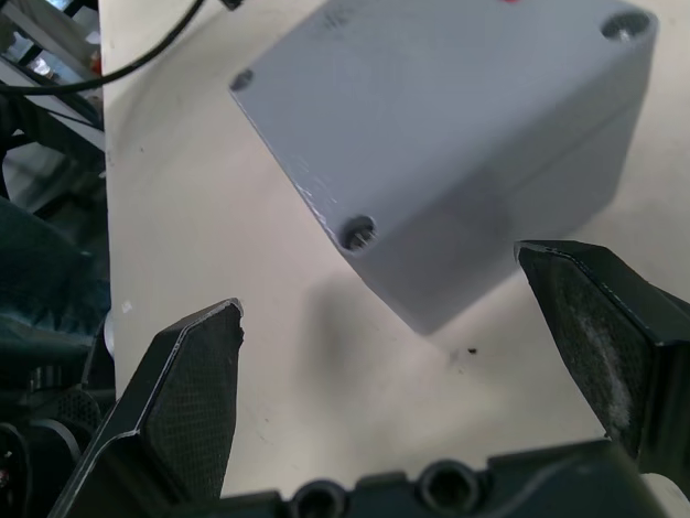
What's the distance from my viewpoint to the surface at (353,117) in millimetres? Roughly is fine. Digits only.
95
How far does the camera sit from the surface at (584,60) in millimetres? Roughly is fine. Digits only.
78
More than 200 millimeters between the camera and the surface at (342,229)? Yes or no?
no
